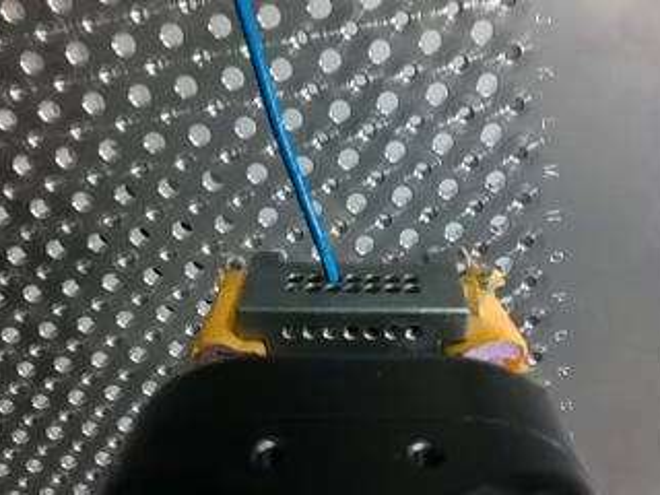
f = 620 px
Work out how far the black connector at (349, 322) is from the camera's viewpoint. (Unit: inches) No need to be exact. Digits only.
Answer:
5
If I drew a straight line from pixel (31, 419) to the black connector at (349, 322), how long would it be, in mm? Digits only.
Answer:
282
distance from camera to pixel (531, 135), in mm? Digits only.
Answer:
253
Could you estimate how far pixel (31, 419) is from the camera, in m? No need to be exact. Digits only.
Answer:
0.34
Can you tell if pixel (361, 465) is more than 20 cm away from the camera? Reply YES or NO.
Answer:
NO
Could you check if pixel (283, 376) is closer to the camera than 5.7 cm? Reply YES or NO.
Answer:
NO
